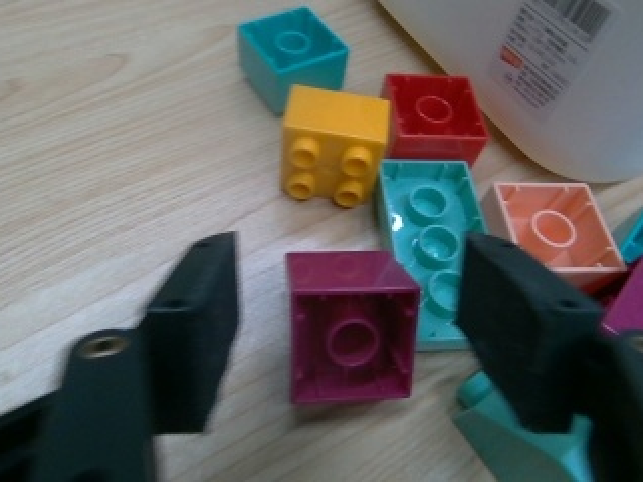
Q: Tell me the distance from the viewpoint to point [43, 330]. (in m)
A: 0.121 metres
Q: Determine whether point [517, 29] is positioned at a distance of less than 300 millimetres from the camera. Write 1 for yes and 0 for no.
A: 1
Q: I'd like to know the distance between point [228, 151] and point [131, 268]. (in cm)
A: 5.6 centimetres
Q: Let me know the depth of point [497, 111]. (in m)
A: 0.166 metres
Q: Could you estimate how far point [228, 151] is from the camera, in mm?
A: 162 millimetres
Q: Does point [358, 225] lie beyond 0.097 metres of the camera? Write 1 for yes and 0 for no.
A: 1
